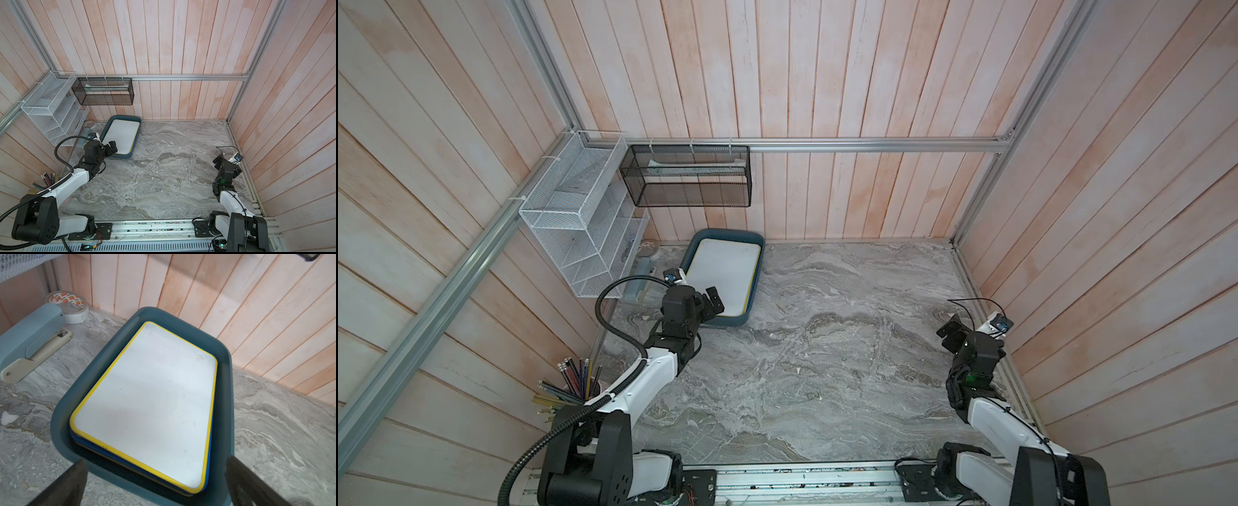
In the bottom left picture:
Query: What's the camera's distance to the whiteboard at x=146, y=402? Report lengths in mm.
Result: The whiteboard at x=146, y=402 sits about 240 mm away.
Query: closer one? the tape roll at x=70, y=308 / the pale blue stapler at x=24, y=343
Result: The pale blue stapler is nearer.
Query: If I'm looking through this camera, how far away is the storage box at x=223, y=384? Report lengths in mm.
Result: The camera is 313 mm from the storage box at x=223, y=384.
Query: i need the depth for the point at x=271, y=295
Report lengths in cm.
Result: I'd estimate 35 cm.
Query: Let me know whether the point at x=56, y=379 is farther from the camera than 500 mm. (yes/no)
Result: no
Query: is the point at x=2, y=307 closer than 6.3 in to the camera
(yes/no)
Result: no
